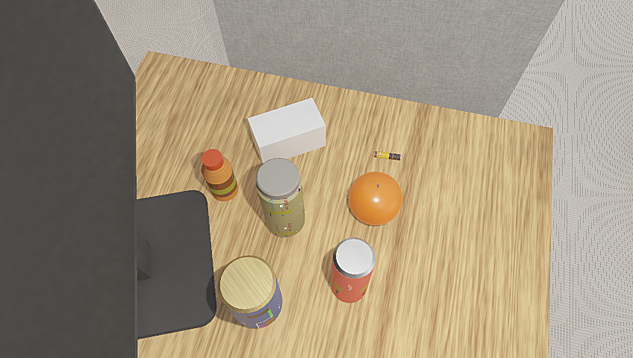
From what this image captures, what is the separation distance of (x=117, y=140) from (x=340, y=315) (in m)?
0.39

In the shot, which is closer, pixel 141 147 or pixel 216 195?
pixel 216 195

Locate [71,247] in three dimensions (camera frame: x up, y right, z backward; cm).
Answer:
(-6.4, -22.9, -43.6)

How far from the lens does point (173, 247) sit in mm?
713

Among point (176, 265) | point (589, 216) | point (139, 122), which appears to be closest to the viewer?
point (176, 265)

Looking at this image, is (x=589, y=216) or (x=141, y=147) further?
(x=589, y=216)

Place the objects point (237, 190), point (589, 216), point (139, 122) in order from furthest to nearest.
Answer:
point (589, 216), point (139, 122), point (237, 190)

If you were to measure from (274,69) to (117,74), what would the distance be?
2.422 feet

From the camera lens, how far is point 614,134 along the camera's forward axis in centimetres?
171.5

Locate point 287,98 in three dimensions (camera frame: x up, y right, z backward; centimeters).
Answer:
(14.9, -5.4, -85.7)

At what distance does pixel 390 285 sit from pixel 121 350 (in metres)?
0.37

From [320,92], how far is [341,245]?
0.37 m

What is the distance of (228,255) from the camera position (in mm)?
716

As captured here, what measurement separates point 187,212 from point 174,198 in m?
0.04

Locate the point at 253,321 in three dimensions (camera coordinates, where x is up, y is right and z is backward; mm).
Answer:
(-187, -83, -614)

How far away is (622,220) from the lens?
1555mm

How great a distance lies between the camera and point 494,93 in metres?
1.23

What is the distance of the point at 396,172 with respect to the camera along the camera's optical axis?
0.78 metres

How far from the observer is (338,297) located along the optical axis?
0.67 m

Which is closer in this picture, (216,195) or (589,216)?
(216,195)

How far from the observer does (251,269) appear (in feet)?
1.94

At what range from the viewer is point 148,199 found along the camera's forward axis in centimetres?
75.2

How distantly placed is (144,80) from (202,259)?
38.7 centimetres
